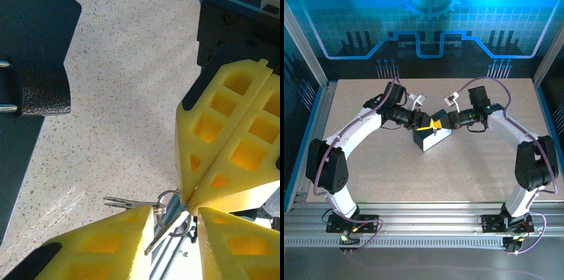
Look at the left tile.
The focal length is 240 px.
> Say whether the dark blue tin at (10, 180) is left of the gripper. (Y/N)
Y.
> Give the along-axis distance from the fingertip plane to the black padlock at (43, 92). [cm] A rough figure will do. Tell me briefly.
Around 6 cm forward.
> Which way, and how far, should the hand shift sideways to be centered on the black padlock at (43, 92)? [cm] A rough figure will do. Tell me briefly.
Close to 7 cm to the left.
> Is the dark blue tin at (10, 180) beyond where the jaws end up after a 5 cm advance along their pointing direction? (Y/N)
N.
